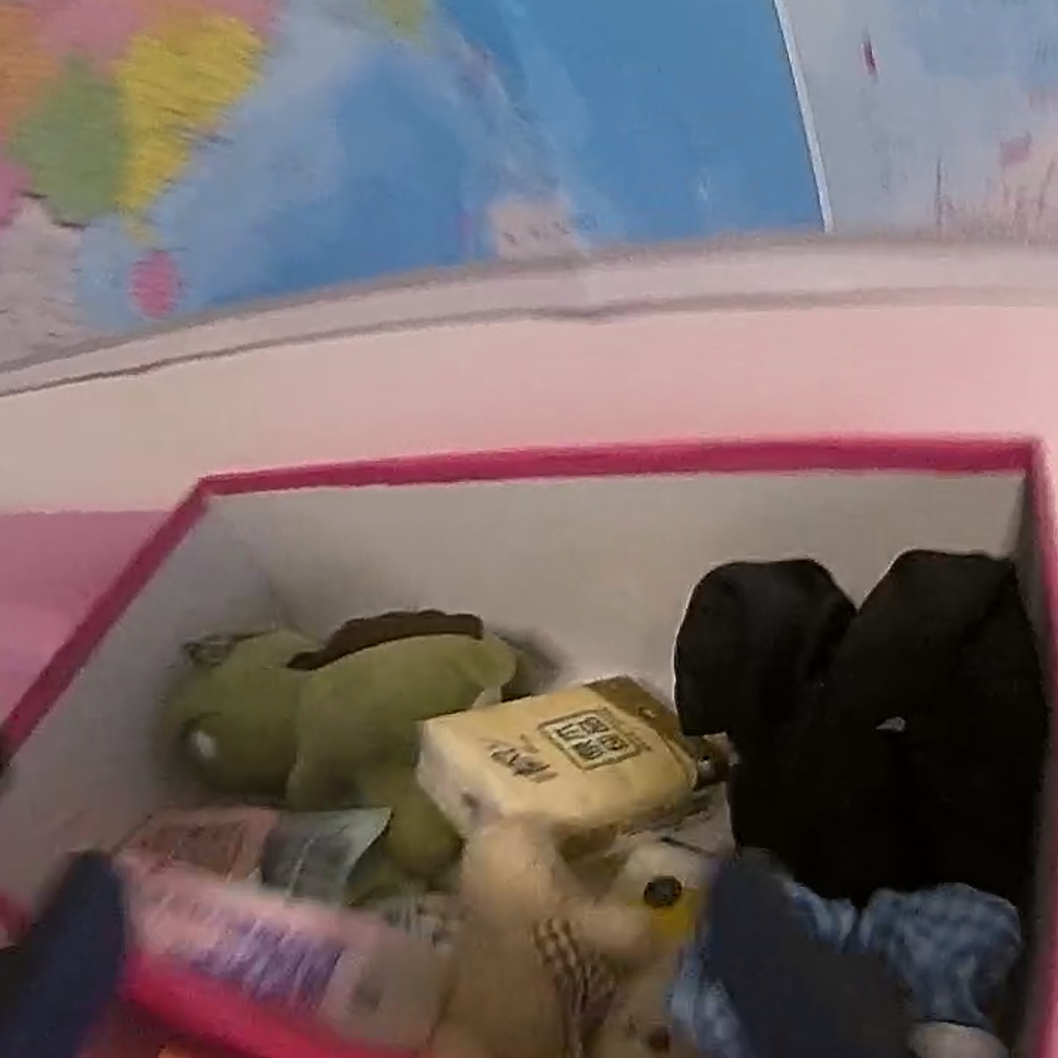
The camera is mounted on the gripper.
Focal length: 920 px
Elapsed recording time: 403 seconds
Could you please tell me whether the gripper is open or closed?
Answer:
It appears to be open.
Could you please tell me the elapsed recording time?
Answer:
The elapsed recording time is 403 seconds.
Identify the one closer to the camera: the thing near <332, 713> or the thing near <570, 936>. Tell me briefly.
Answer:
The thing near <570, 936>.
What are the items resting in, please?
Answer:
An open box with a pink rim.
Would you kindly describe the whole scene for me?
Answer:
An open box with a bright pink rim and pale inner walls holds a mix of soft items, including a green plush toy, a tan plush toy and something black and fabric-like. A cream-coloured pack with dark printed characters lies near the middle, and a pink package is at the lower left. Behind the box is a pale pink surface, with a colourful map-like picture above it.
